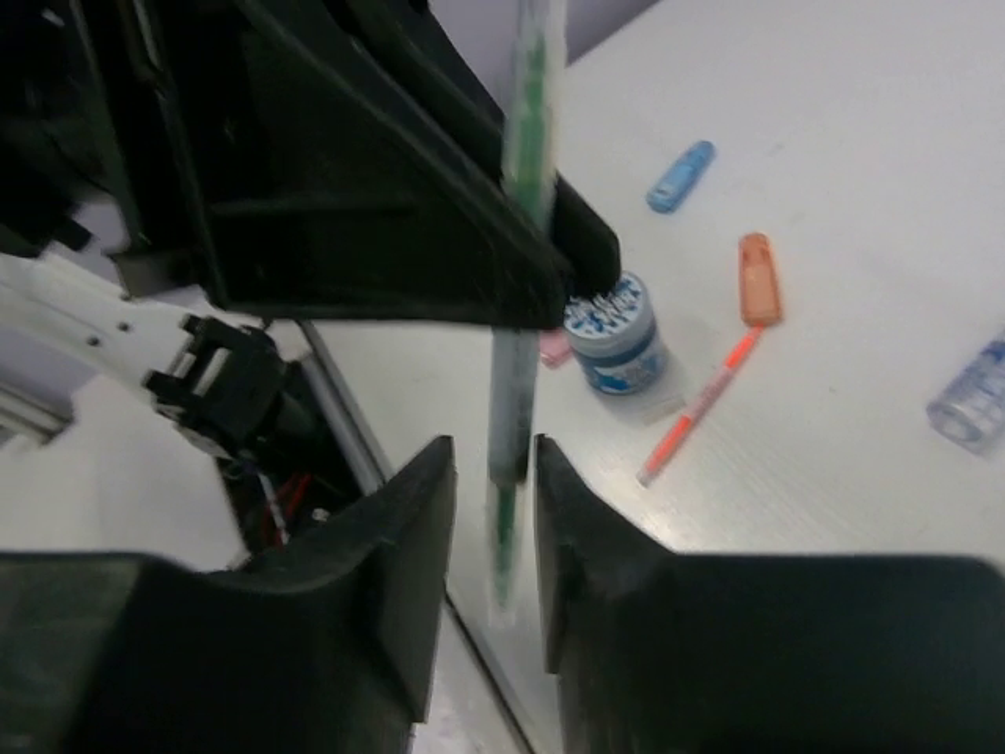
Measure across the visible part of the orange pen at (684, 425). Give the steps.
True size ≈ 14.4 cm
Endpoints: (641, 481), (762, 326)
Size in the image = √((762 - 641)² + (481 - 326)²) = 197 px
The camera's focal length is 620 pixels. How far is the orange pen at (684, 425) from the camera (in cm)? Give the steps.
Distance = focal length × true size / size in the image = 620 × 14.4 / 197 = 45.3 cm
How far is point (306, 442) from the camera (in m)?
0.506
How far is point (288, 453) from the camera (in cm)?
49.7
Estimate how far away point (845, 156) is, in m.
0.504
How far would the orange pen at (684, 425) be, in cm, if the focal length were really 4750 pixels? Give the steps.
Distance = focal length × true size / size in the image = 4750 × 14.4 / 197 = 347.2 cm
